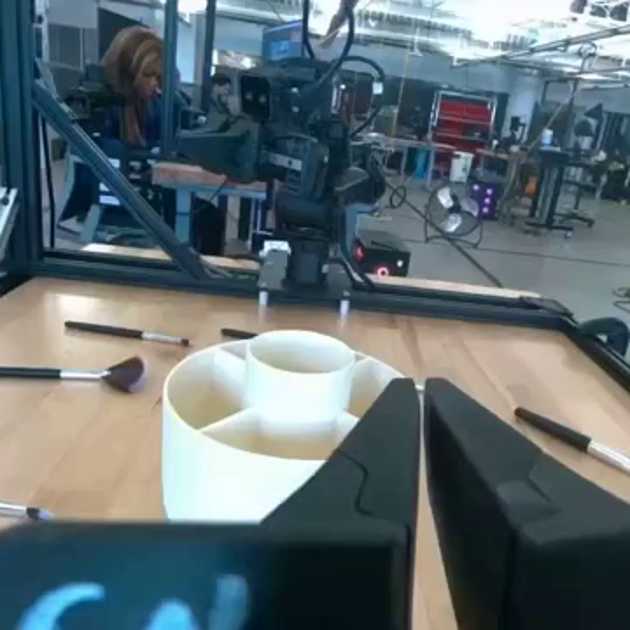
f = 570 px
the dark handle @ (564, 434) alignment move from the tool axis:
Right 18.2 centimetres, down 22.3 centimetres
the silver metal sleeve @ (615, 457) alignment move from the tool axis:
Right 21.7 centimetres, down 22.8 centimetres
